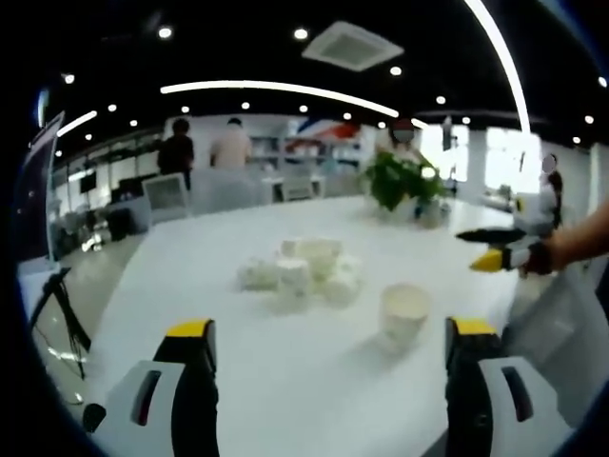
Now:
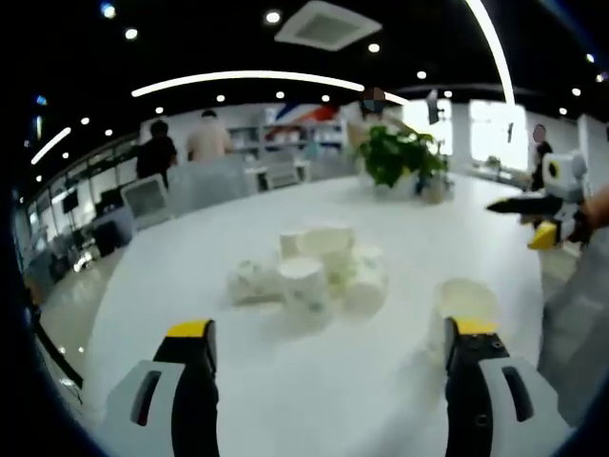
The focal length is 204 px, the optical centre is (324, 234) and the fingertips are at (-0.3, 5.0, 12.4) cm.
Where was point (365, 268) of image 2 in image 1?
[342, 271]
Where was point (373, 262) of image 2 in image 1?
[350, 267]
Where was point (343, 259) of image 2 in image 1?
[328, 263]
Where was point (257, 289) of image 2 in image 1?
[260, 278]
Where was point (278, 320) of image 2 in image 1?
[271, 301]
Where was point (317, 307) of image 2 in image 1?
[300, 294]
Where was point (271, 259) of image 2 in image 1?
[273, 257]
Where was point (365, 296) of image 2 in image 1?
[339, 291]
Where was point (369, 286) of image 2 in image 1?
[342, 284]
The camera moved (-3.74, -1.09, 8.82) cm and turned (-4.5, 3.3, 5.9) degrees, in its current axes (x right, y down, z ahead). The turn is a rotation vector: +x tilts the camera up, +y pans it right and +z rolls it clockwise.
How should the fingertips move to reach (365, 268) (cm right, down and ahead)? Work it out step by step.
Same point in image 1: (342, 271)
Lens distortion: small
Corrected for the turn = (342, 271) rotated by (4.5, -3.3, -5.9) degrees = (333, 253)
Disparity in x = 333 - 365 = -32 px
Pixels from centre = 333 - 324 = 9 px
Depth = (focal length × move right - pixels from centre × move ahead) / disparity = (204 × (-3.74) - 9 × 8.82) / (-32) = (-762.96 - 79.38) / (-32) = -842.34 / (-32) = 26.3 cm
Right of the camera ≈ 5.4 cm
Down from the camera ≈ 4.5 cm
From the fingertips = (right, down, depth) - fingertips = (5.4, 4.5, 26.3) - (-0.3, 5.0, 12.4) = (5.7, -0.5, 13.9) cm
Between the fingers? no
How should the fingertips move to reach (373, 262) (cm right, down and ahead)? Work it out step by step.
Same point in image 1: (350, 267)
Lens distortion: small
Corrected for the turn = (350, 267) rotated by (4.5, -3.3, -5.9) degrees = (340, 248)
Disparity in x = 340 - 373 = -33 px
Pixels from centre = 340 - 324 = 16 px
Depth = (focal length × move right - pixels from centre × move ahead) / disparity = (204 × (-3.74) - 16 × 8.82) / (-33) = (-762.96 - 141.12) / (-33) = -904.08 / (-33) = 27.4 cm
Right of the camera = (x - centre x) × depth / focal length = (373 - 324) × 27.4 / 204 = 6.6 cm
Down from the camera = (y - centre y) × depth / focal length = (262 - 234) × 27.4 / 204 = 3.8 cm
From the fingertips = (right, down, depth) - fingertips = (6.6, 3.8, 27.4) - (-0.3, 5.0, 12.4) = (6.9, -1.2, 15.0) cm
Between the fingers? no
